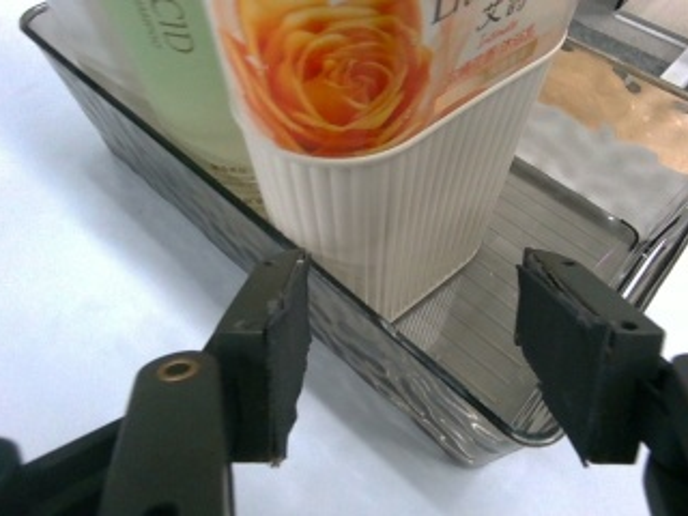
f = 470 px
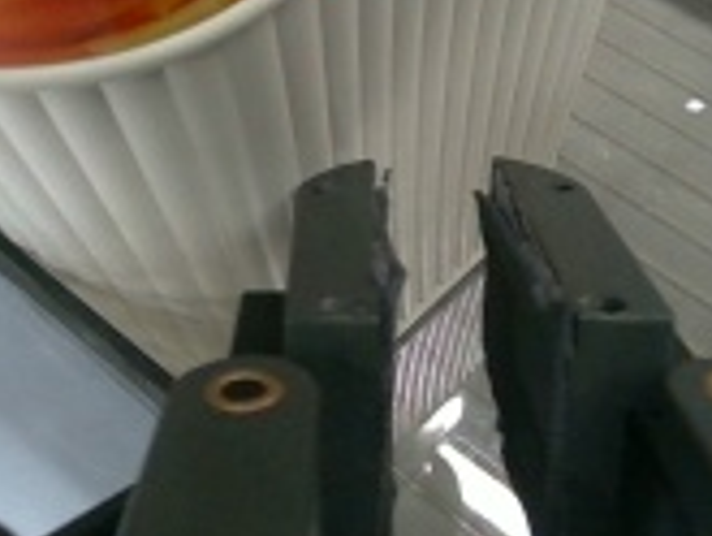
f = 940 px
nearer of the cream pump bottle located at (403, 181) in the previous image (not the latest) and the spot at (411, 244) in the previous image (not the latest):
the cream pump bottle located at (403, 181) in the previous image (not the latest)
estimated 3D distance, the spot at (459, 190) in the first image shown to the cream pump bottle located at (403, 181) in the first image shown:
4.0 centimetres
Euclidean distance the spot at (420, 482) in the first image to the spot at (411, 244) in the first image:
9.4 centimetres
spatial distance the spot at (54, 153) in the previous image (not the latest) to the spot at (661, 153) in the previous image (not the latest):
30.9 centimetres
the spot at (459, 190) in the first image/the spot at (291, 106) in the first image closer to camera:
the spot at (291, 106) in the first image
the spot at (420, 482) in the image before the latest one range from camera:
17.8 centimetres
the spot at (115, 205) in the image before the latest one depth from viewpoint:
25.1 centimetres
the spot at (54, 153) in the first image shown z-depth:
27.0 centimetres
